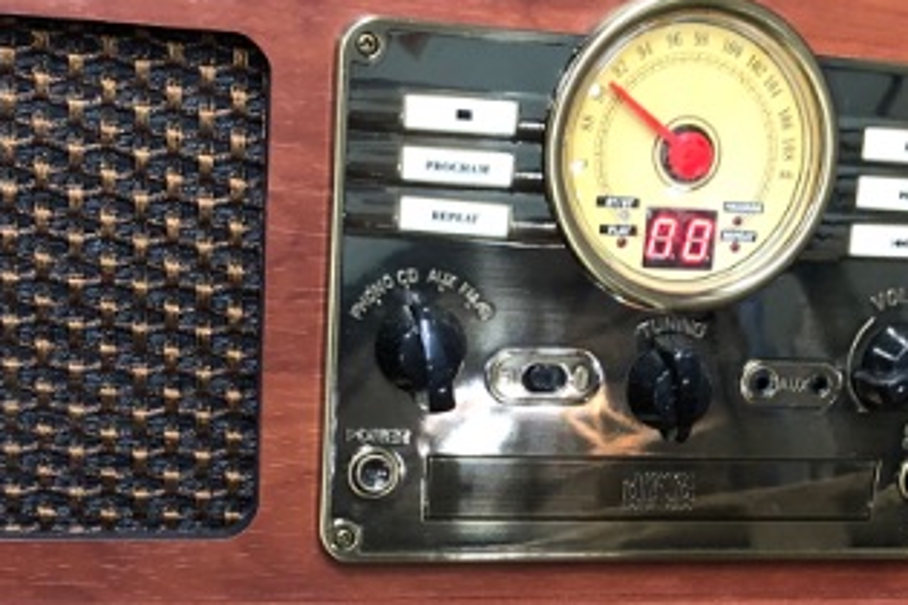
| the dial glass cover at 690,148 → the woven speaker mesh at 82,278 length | 17 cm |
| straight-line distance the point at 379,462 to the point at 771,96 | 15 cm |
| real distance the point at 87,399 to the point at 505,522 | 12 cm |
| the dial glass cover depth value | 67 cm |
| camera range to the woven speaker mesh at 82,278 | 64 cm |
